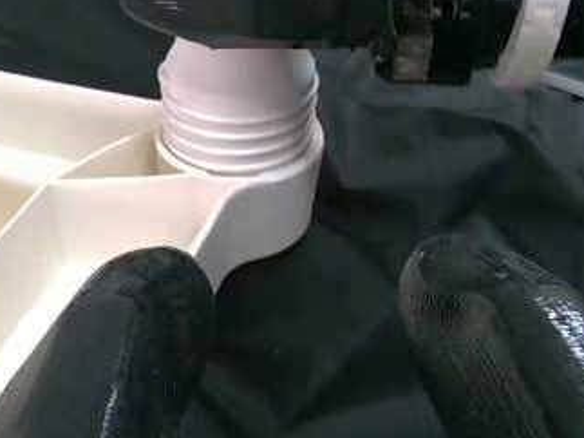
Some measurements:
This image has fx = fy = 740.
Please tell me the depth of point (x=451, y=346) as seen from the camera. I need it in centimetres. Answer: Approximately 8.3 centimetres.
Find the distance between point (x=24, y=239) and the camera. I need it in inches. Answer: Close to 7.7 inches.
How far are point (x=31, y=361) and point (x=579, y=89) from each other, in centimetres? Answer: Straight line: 40.6 centimetres.
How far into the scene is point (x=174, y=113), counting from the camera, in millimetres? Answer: 233 millimetres, roughly.
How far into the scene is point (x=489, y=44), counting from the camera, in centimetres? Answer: Around 18.5 centimetres.
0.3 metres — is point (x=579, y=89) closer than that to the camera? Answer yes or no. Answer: no
